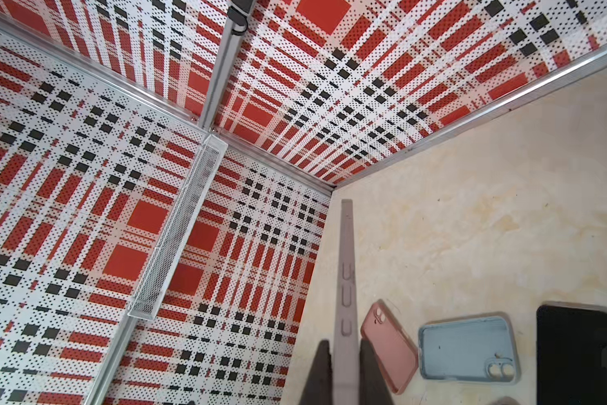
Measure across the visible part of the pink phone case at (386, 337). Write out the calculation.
Actual span ~ 15.0 cm
Edge pixels: (371, 307), (409, 380)
Span in the image = sqrt((409 - 371)**2 + (380 - 307)**2) = 82 px
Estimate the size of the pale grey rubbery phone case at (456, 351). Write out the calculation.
Actual span ~ 14.4 cm
Edge pixels: (420, 354), (515, 348)
Span in the image = sqrt((515 - 420)**2 + (354 - 348)**2) = 95 px
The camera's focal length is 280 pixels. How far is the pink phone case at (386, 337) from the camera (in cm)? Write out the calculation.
Distance = focal length * actual span / span in the image = 280 * 15.0 / 82 = 51.2 cm
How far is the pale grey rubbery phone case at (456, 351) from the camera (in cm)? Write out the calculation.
Distance = focal length * actual span / span in the image = 280 * 14.4 / 95 = 42.4 cm
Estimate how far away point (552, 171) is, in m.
0.385
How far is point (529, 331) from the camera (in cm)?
33.8
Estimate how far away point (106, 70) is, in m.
0.719
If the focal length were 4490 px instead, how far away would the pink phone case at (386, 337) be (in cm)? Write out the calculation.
Distance = focal length * actual span / span in the image = 4490 * 15.0 / 82 = 821.3 cm
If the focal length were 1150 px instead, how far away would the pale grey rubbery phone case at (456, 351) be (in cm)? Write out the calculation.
Distance = focal length * actual span / span in the image = 1150 * 14.4 / 95 = 174.3 cm
